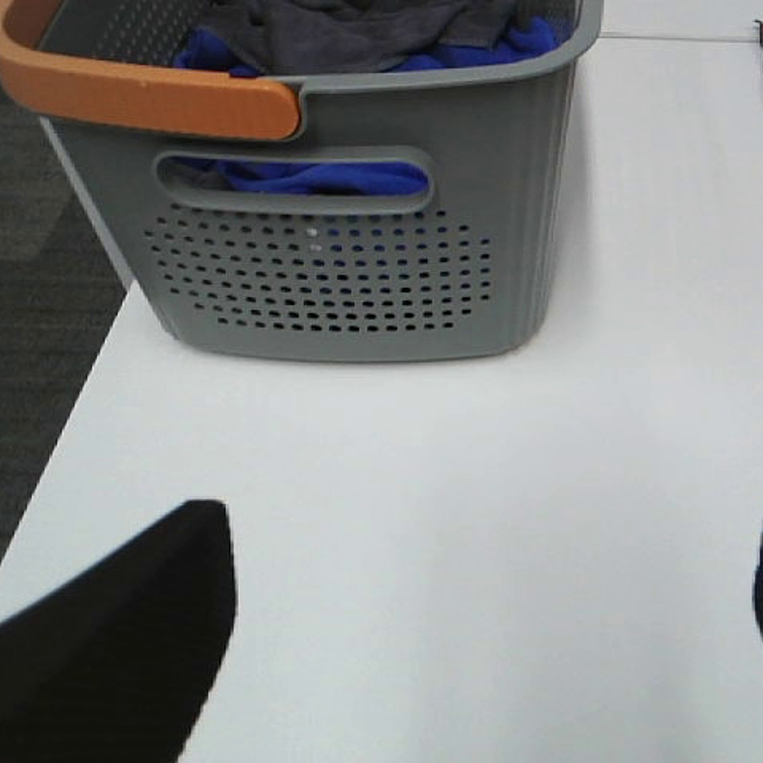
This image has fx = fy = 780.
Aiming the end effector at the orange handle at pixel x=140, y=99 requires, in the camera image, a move up.
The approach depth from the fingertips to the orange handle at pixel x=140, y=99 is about 21.9cm.
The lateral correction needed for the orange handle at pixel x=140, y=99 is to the left.
